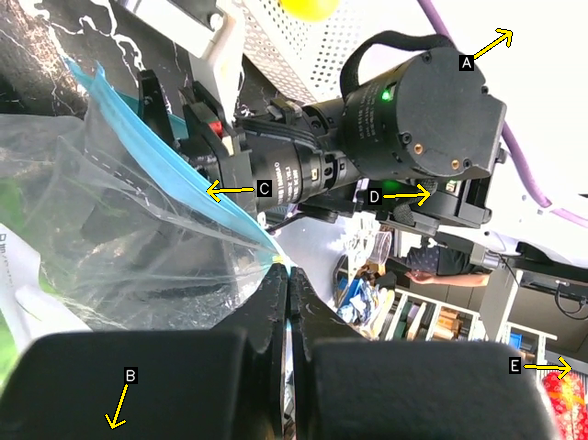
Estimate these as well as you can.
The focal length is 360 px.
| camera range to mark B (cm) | 2.9 |
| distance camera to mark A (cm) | 51.9 |
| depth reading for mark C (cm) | 14.1 |
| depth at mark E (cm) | 358.6 |
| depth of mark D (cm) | 22.9 |
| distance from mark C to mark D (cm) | 14.8 |
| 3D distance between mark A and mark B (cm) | 66.2 |
